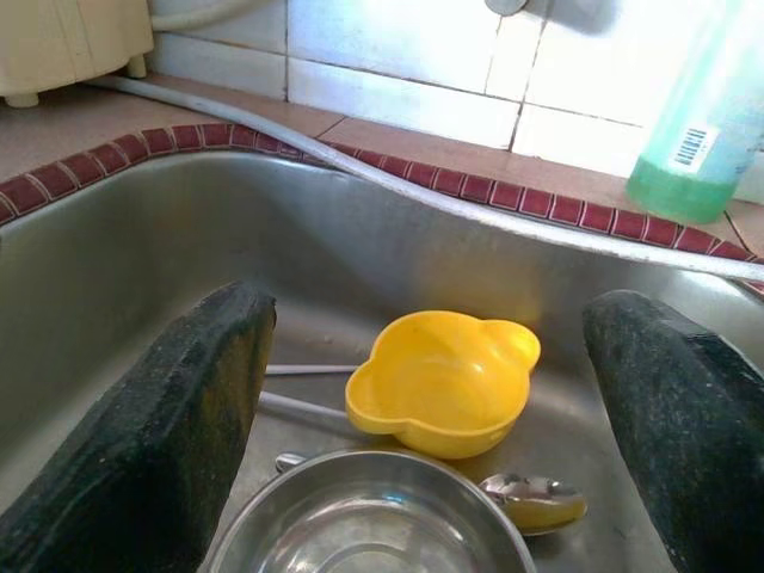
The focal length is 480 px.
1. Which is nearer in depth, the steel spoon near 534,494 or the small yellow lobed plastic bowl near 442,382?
The nearer one is the steel spoon.
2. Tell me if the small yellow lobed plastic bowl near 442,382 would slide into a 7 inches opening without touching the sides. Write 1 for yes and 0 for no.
1
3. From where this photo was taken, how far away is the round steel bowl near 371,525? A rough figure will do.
The depth is 28 centimetres.
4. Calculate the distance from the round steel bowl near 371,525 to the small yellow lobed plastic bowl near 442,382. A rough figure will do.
roughly 11 centimetres
